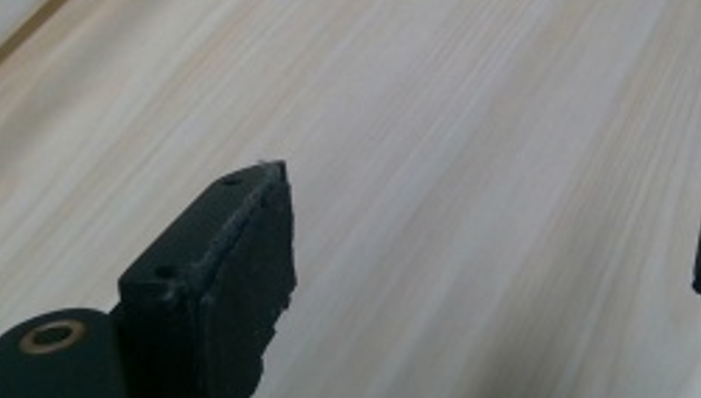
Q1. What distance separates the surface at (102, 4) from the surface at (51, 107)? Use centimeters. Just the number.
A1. 4.1

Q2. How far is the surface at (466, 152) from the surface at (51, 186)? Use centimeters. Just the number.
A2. 11.3

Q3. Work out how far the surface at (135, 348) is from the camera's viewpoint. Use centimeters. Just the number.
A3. 6.9

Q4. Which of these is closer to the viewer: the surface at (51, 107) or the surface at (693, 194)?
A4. surface at (693, 194)

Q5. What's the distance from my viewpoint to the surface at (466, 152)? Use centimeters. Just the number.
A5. 16.4

